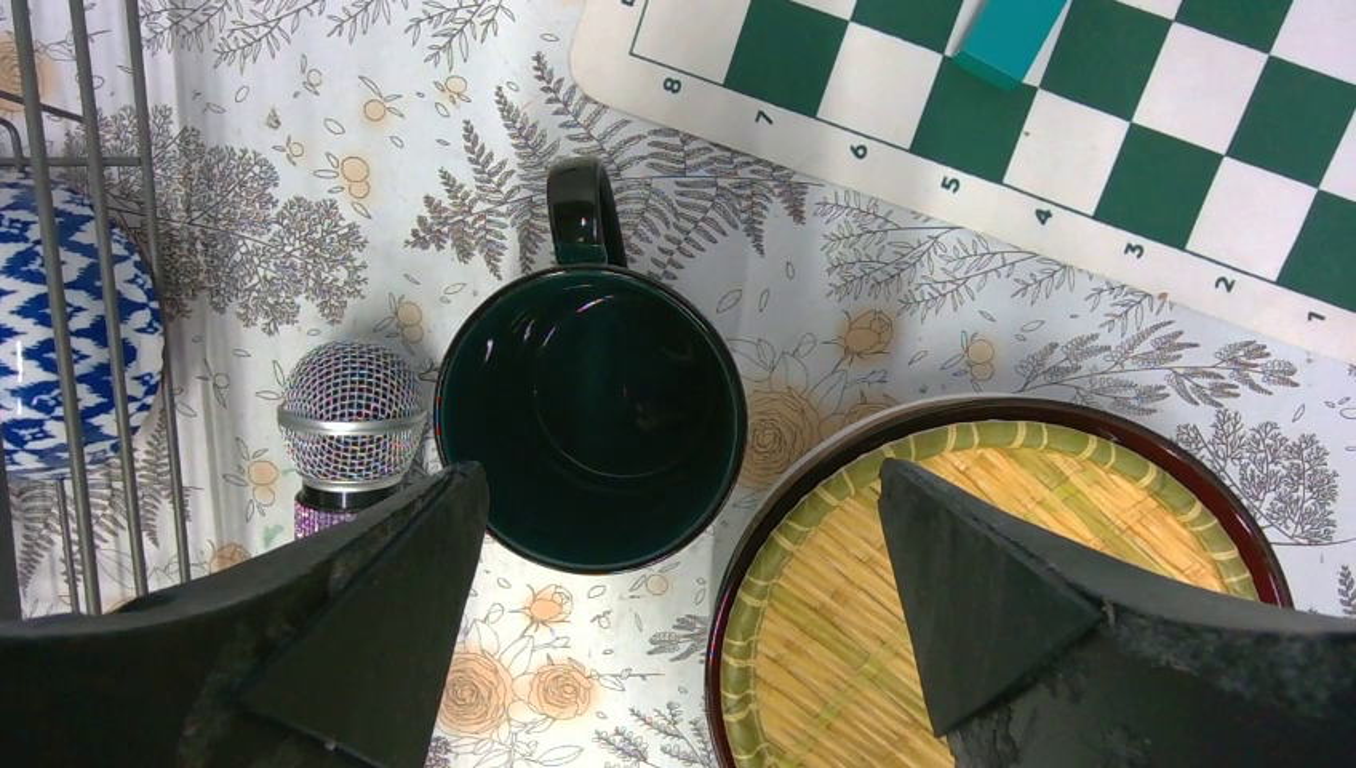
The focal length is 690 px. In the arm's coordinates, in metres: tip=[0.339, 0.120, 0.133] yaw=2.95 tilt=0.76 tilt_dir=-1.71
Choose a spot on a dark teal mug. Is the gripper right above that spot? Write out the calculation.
Dark teal mug: at (590, 391)
Going straight down, the gripper lands at: (700, 403)
Error right in the image ≈ -0.043 m
Error up in the image ≈ 0.004 m
Image right, in the arm's axes = (cos(yaw), sin(yaw)) = (cos(2.95), sin(2.95)) = (-0.982, 0.190)
Image up, in the arm's axes = (-sin(yaw), cos(yaw)) = (-0.190, -0.982)
Move = error right * image right + error up * image up = -0.043 * (-0.982, 0.190) + 0.004 * (-0.190, -0.982) = (0.041, -0.012) m
New position = tip + move = (0.339, 0.120) + (0.041, -0.012) = (0.380, 0.108) m
Length of the move = sqrt(0.041^2 + (-0.012)^2) = 0.043 m
Lined up (within 0.02 m)? 0.043 >= 0.02, so no
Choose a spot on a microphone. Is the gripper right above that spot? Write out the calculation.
Microphone: at (350, 412)
Going straight down, the gripper lands at: (700, 403)
Error right in the image ≈ -0.118 m
Error up in the image ≈ 0.001 m
Image right, in the arm's axes = (cos(yaw), sin(yaw)) = (cos(2.95), sin(2.95)) = (-0.982, 0.190)
Image up, in the arm's axes = (-sin(yaw), cos(yaw)) = (-0.190, -0.982)
Move = error right * image right + error up * image up = -0.118 * (-0.982, 0.190) + 0.001 * (-0.190, -0.982) = (0.116, -0.023) m
New position = tip + move = (0.339, 0.120) + (0.116, -0.023) = (0.455, 0.097) m
Length of the move = sqrt(0.116^2 + (-0.023)^2) = 0.118 m
Lined up (within 0.02 m)? 0.118 >= 0.02, so no
